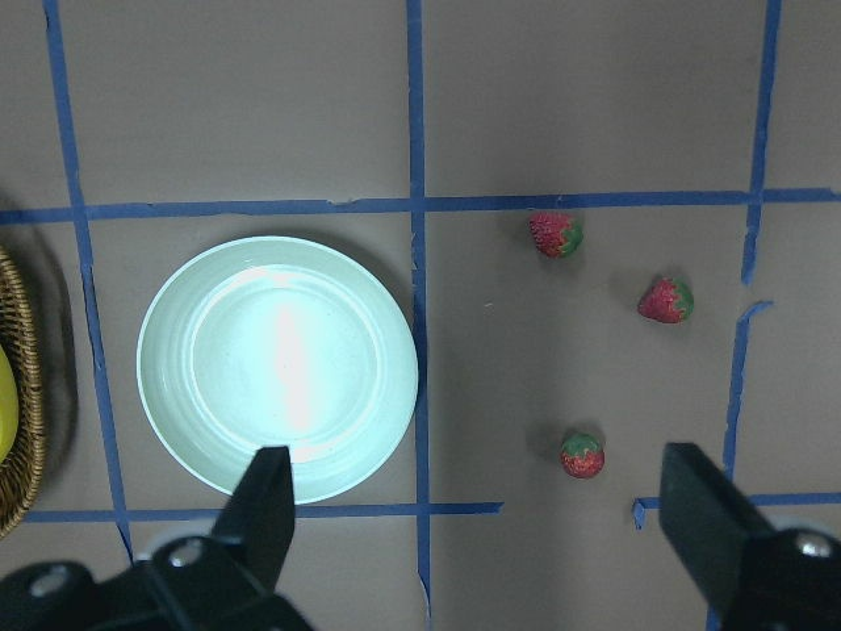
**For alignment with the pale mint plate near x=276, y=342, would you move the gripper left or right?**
I'd say left.

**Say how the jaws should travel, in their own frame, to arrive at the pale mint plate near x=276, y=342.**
Shift 13.0 centimeters to the left, 4.2 centimeters down and 28.2 centimeters forward.

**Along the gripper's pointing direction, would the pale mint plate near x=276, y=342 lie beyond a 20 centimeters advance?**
Yes

